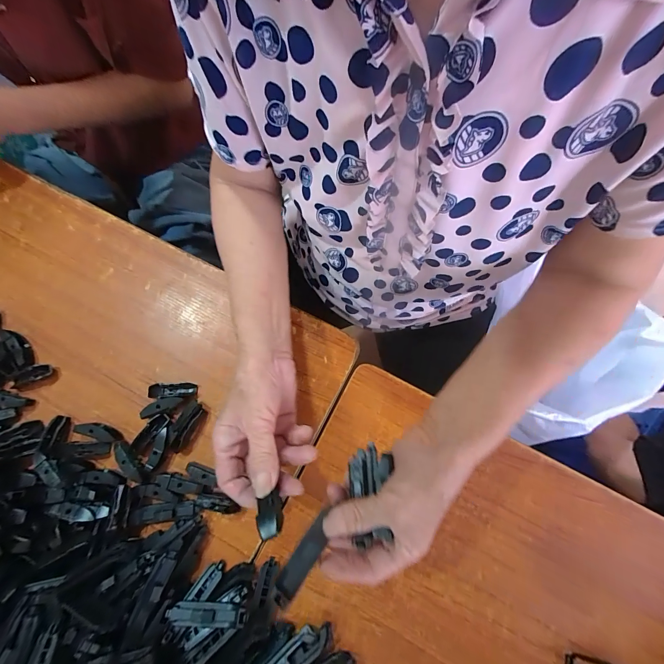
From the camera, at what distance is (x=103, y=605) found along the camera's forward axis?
27.4 centimetres

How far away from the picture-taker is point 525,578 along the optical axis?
31.7 cm

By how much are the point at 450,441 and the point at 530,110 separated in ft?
0.715

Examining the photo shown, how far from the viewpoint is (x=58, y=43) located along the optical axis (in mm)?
415

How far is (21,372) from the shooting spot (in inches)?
14.40

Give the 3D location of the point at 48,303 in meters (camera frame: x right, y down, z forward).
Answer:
(-0.368, -0.037, 0.398)

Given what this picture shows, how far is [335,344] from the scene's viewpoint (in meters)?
0.367

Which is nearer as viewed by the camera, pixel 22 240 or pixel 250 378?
pixel 250 378

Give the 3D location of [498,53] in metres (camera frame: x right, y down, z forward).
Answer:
(0.081, -0.135, 0.149)

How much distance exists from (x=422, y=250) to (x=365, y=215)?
6.0 cm

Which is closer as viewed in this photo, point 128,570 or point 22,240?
point 128,570

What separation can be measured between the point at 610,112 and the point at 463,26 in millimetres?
92

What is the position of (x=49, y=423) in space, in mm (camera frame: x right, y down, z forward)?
(-320, 104, 348)

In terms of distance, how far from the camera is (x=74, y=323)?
384 mm

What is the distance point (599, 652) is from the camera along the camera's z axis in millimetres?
301

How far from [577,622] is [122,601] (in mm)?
440

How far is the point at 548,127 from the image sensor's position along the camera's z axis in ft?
0.570

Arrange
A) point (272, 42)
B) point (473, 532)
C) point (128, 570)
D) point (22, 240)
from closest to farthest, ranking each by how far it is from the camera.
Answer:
1. point (272, 42)
2. point (128, 570)
3. point (473, 532)
4. point (22, 240)

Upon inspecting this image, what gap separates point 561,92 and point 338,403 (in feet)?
1.000

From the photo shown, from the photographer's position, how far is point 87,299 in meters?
0.391

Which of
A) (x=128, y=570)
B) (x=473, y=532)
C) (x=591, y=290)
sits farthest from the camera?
(x=473, y=532)

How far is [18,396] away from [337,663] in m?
0.451

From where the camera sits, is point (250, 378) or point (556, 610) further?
point (556, 610)
